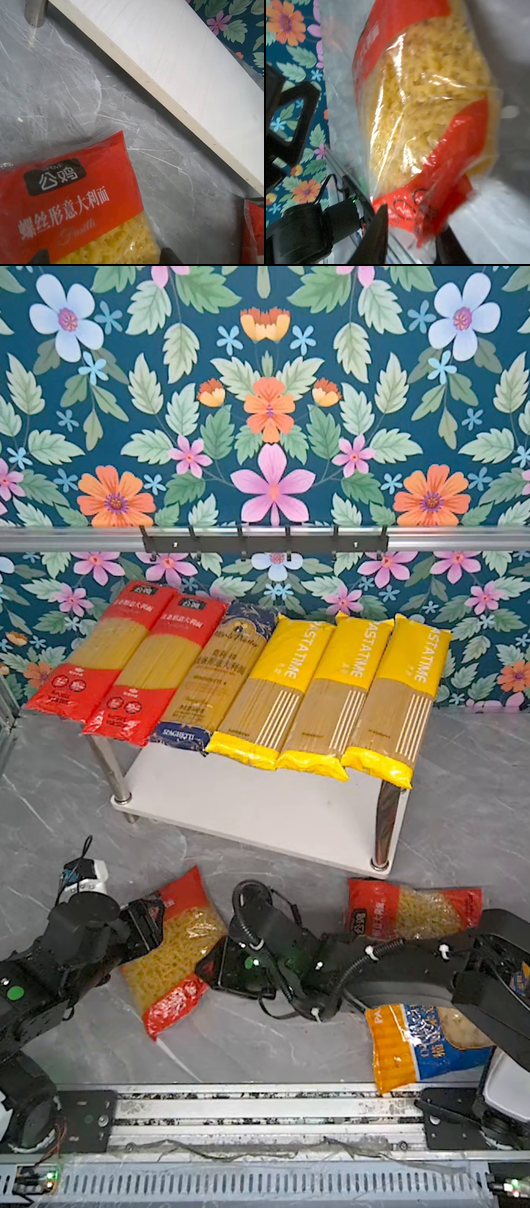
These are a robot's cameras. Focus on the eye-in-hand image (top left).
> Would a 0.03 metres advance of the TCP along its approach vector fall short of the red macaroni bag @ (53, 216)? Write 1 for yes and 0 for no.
1
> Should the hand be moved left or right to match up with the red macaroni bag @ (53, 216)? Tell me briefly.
Easy: left.
